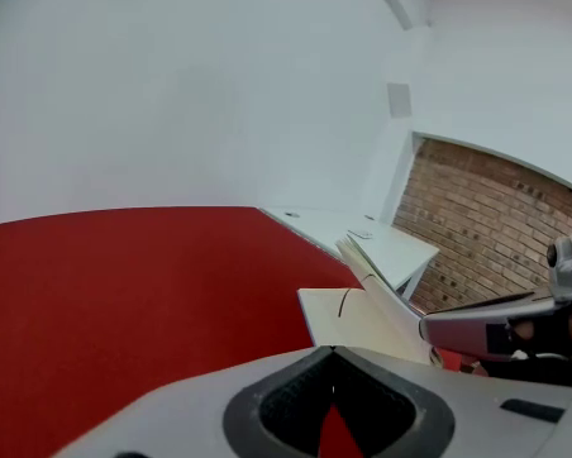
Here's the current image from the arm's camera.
### Does the point at (485, 254) sit beyond the 40 centimeters mark from the camera?
Yes

### what depth is the point at (437, 276) at
102.2 centimeters

### Compute the depth of the cream pages @ (362, 318) in camera coordinates.
26.6 centimeters

### please estimate depth for the point at (306, 205)
94.8 centimeters

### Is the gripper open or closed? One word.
Closed

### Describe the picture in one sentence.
A wrist camera view shows an open notebook with cream pages beside a red surface, with a white table, white walls and a brick wall behind and parts of a robot at the edges.

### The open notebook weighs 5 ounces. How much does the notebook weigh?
The notebook weighs 5 ounces.

